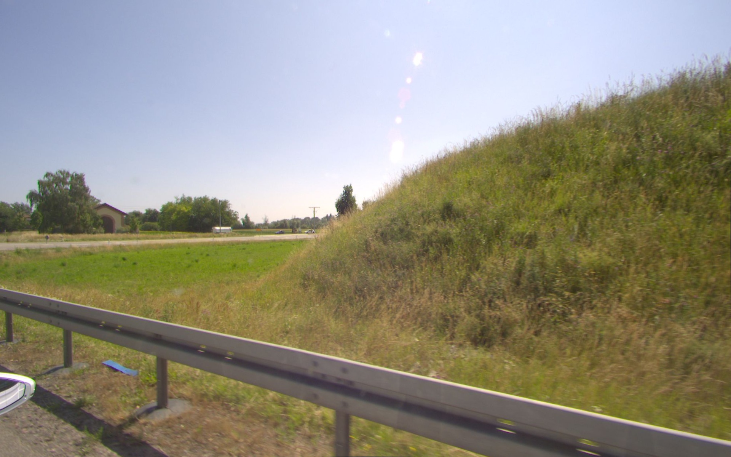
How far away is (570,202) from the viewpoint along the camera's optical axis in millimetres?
8592

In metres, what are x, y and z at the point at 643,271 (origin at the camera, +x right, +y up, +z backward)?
(4.48, -0.56, -6.05)

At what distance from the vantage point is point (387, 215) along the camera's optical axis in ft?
45.3

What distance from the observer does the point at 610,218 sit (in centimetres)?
746

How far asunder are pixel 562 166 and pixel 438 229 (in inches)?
146

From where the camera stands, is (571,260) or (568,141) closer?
(571,260)

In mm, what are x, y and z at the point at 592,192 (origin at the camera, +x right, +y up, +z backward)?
(5156, 951, -8516)

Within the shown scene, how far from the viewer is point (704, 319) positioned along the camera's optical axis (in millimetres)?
5280

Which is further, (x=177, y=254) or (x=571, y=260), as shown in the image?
(x=177, y=254)

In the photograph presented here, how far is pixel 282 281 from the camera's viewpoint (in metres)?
14.3

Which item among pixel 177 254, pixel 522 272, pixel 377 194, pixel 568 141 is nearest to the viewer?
pixel 522 272

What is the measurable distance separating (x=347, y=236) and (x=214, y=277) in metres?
17.6

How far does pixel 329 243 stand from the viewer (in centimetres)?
1518

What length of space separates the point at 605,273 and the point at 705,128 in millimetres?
4420

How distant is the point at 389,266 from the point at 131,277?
1006 inches

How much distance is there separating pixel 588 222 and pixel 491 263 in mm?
2204

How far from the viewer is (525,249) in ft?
25.9

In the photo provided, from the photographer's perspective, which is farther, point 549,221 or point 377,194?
point 377,194

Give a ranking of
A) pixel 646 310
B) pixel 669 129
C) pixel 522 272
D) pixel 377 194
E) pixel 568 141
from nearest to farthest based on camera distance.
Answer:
1. pixel 646 310
2. pixel 522 272
3. pixel 669 129
4. pixel 568 141
5. pixel 377 194

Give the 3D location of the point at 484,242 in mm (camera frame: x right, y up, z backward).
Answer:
(2884, -166, -9078)

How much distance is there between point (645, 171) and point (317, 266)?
1006cm

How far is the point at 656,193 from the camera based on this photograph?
734 cm

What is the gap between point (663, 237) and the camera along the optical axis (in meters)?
6.72
